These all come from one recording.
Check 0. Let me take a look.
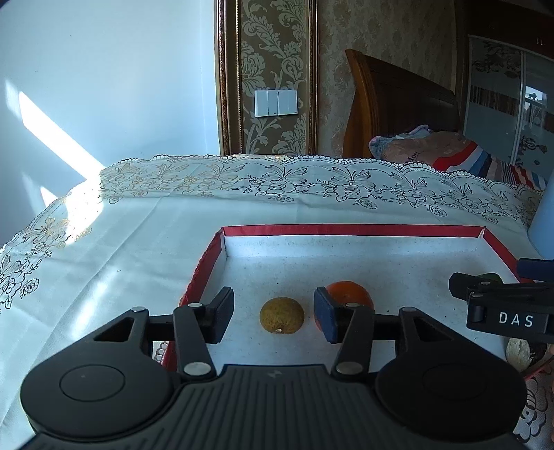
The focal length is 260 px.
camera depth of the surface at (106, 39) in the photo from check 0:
45.2 cm
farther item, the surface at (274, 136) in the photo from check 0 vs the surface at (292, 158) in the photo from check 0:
the surface at (274, 136) in the photo from check 0
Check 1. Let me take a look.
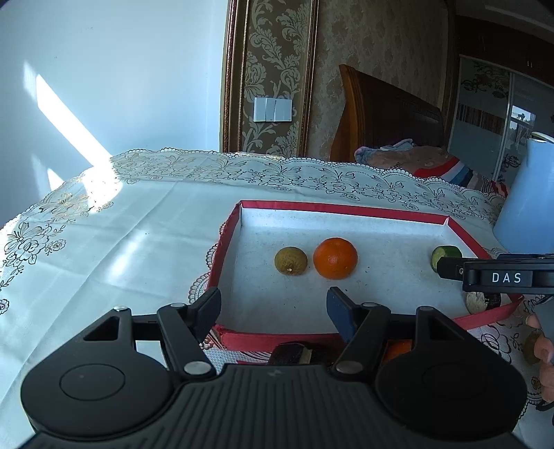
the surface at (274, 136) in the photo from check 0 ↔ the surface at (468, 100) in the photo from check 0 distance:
326.5 cm
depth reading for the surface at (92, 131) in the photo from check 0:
56.4 cm
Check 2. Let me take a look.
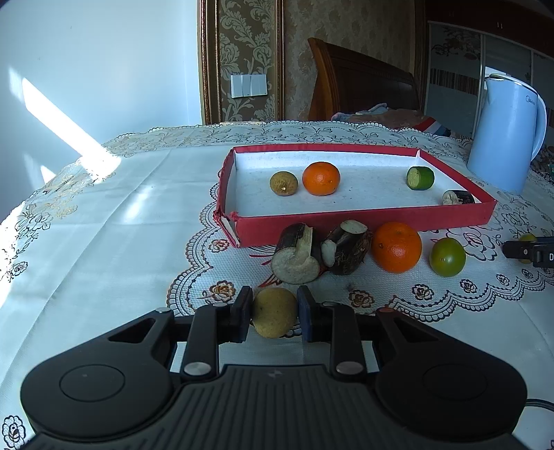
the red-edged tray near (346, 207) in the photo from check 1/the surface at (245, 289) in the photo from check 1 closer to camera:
the surface at (245, 289) in the photo from check 1
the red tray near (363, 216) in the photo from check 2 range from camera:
20.5 cm
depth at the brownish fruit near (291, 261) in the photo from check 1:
23.8 cm
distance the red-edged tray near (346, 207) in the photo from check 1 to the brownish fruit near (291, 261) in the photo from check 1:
13.0 cm
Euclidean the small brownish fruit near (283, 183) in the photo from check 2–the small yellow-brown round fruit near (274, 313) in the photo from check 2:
17.7 cm
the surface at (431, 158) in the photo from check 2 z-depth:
35.5 cm
